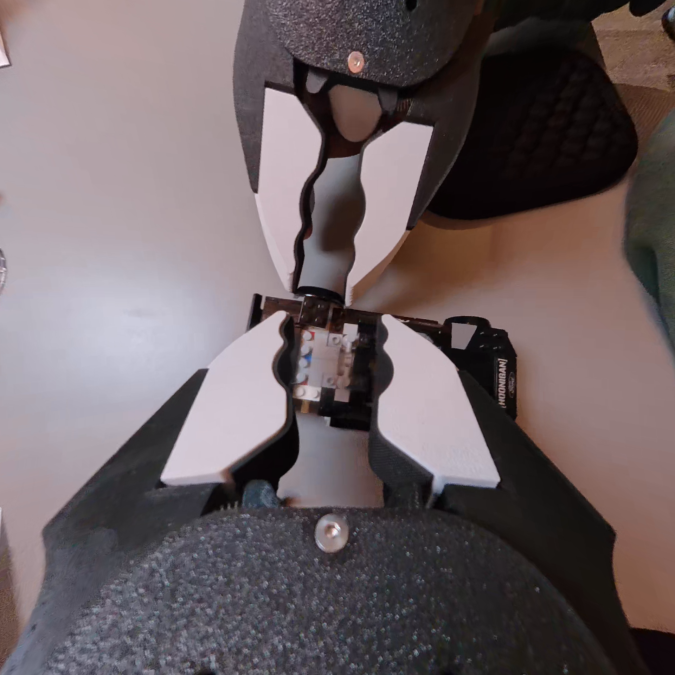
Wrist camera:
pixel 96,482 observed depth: 6.1cm
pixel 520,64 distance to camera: 22.2cm
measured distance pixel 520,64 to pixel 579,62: 4.9cm
